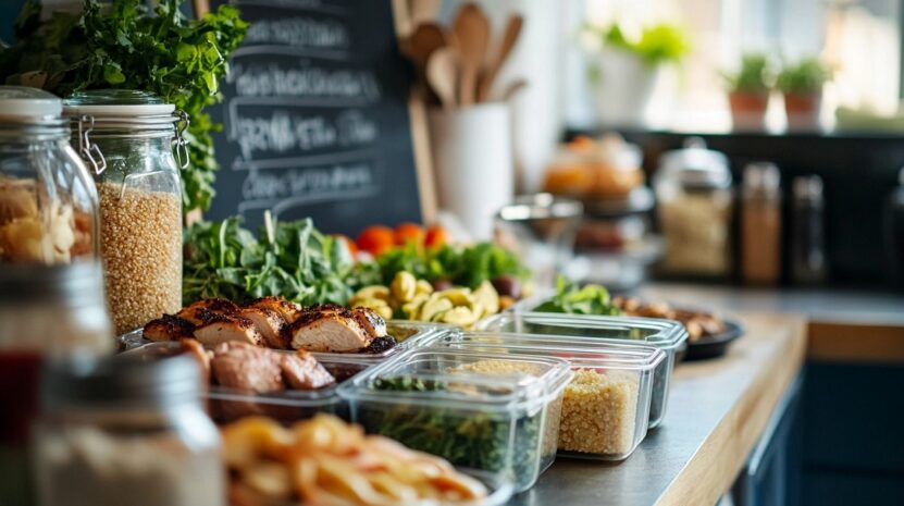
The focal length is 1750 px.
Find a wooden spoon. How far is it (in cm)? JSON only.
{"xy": [499, 57], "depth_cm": 198.3}
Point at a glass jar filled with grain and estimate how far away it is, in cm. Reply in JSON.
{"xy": [135, 197], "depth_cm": 125.2}
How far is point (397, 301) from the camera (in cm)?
144.3
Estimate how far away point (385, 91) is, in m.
1.894
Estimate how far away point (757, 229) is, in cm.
215.2
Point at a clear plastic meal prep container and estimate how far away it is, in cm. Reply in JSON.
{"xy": [393, 330], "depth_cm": 131.8}
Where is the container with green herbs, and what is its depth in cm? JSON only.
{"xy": [466, 407], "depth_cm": 107.8}
